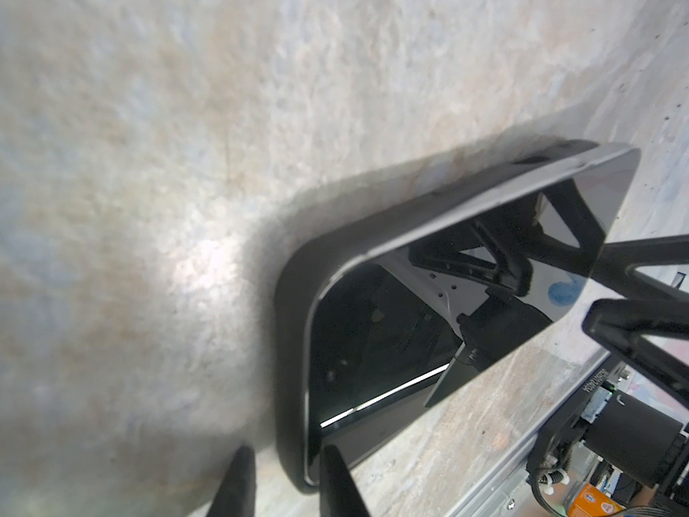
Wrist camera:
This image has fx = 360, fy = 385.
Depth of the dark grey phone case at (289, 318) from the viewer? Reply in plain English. The z-distance from the camera to the dark grey phone case at (289, 318) is 75 millimeters.
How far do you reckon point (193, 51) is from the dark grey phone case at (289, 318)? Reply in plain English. The distance from point (193, 51) to the dark grey phone case at (289, 318) is 48 millimeters.
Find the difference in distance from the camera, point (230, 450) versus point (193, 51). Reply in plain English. The front-to-back separation from point (193, 51) back to point (230, 450) is 36 millimeters.
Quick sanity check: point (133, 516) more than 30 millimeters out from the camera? yes
